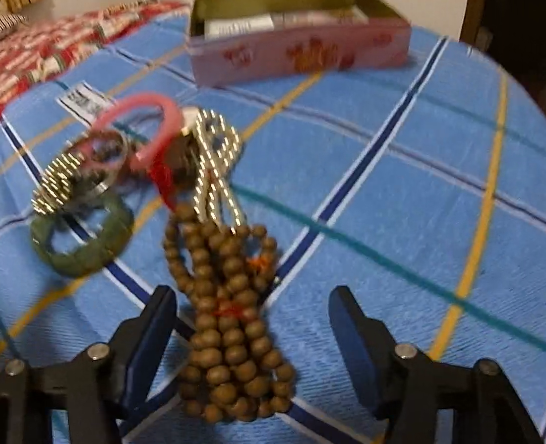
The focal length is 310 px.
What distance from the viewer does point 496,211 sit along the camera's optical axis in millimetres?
142

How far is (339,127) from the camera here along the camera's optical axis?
0.192 meters

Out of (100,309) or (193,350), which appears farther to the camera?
(100,309)

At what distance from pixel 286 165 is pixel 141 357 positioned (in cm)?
13.1

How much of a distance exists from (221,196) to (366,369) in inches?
4.40

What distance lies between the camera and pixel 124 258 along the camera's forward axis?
0.465 ft

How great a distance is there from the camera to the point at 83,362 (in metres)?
0.063

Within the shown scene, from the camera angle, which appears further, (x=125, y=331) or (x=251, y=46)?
(x=251, y=46)

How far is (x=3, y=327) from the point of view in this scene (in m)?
0.109

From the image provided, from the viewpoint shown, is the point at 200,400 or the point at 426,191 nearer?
the point at 200,400

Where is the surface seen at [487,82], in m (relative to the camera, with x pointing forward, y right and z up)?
(0.219, 0.214, 0.133)

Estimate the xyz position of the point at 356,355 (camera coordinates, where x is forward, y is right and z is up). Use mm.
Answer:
(84, 26, -41)

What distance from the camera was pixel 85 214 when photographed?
0.159 metres

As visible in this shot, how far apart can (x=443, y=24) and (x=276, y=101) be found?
1.203 meters

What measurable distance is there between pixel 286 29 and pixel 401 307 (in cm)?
20.6

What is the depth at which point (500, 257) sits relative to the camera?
0.414 ft

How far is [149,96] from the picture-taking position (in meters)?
0.195
